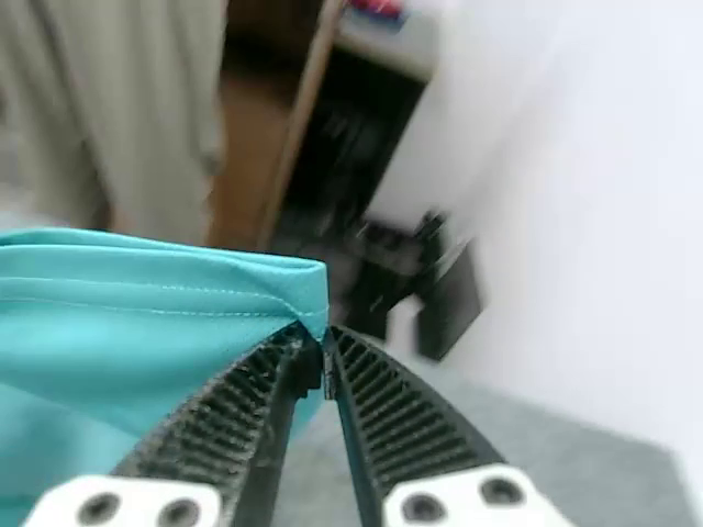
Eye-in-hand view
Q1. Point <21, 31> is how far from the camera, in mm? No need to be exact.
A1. 667

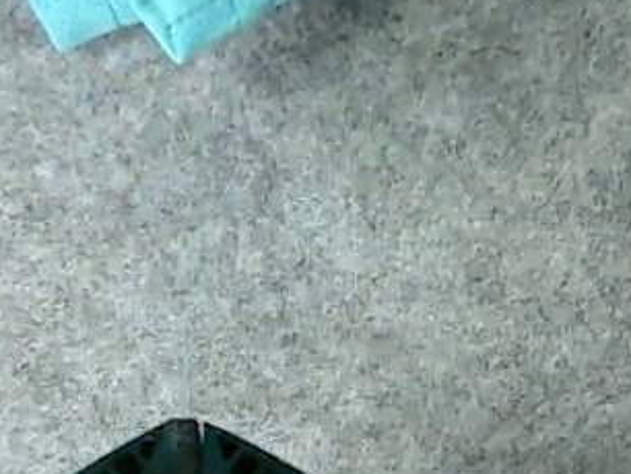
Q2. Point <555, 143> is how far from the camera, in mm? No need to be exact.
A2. 180

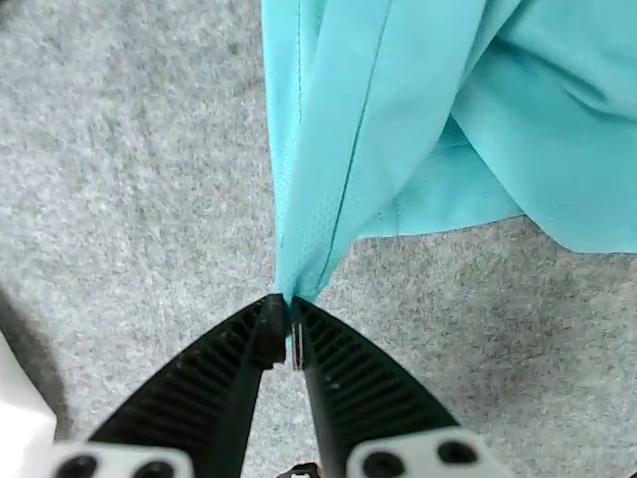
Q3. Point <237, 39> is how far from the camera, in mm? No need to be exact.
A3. 171

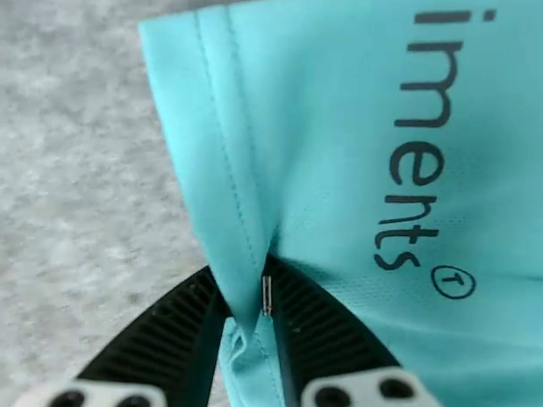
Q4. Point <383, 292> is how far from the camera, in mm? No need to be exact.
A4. 118

